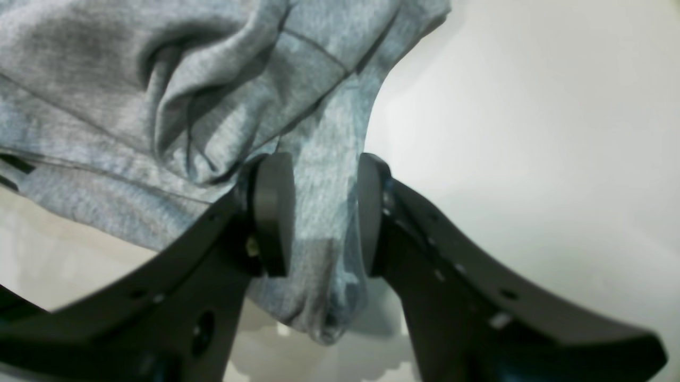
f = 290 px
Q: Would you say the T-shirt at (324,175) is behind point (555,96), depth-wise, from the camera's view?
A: nope
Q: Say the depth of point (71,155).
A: 13.1 centimeters from the camera.
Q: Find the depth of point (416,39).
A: About 15.1 centimeters.
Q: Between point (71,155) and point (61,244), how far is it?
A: Roughly 5.9 centimeters in a straight line.
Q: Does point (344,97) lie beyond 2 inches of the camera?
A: yep
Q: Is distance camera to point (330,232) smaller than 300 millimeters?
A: yep
